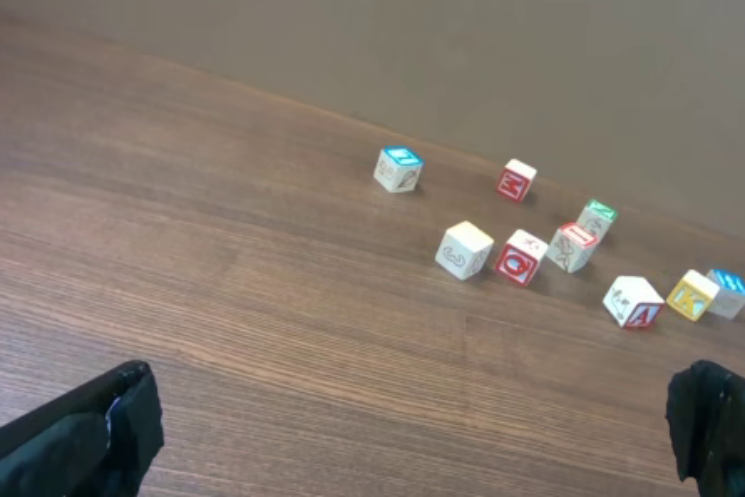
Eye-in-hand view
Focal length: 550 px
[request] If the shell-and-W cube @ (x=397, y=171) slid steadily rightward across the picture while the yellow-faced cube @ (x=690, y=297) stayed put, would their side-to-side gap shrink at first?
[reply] yes
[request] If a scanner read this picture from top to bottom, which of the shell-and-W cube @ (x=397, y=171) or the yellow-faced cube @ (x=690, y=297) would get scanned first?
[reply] the shell-and-W cube
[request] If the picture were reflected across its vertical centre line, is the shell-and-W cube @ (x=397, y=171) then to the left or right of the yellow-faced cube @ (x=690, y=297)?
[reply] right
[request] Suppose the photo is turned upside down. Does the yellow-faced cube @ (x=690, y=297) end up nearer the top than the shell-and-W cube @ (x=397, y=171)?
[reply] yes
